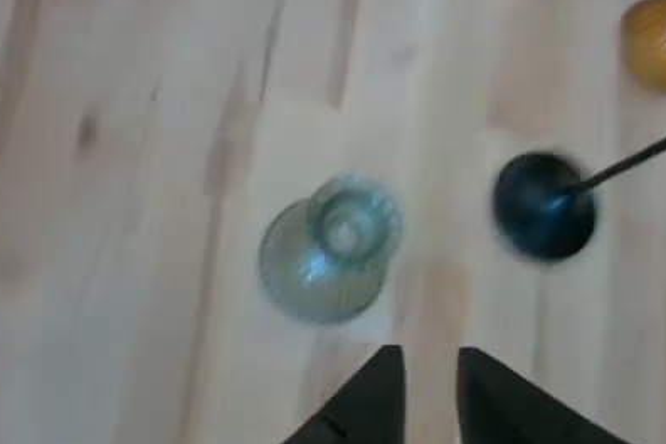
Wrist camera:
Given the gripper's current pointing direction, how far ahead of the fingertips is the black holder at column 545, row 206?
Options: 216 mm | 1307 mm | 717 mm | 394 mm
216 mm
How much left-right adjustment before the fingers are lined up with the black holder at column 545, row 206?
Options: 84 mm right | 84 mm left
84 mm right
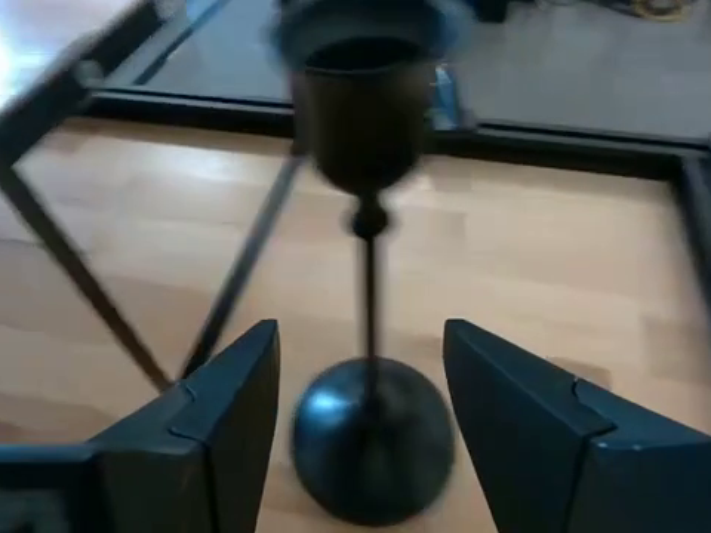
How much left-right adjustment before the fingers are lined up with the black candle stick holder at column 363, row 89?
5 mm left.
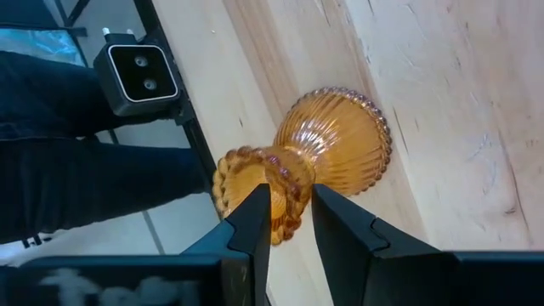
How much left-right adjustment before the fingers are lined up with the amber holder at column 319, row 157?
13 mm right.
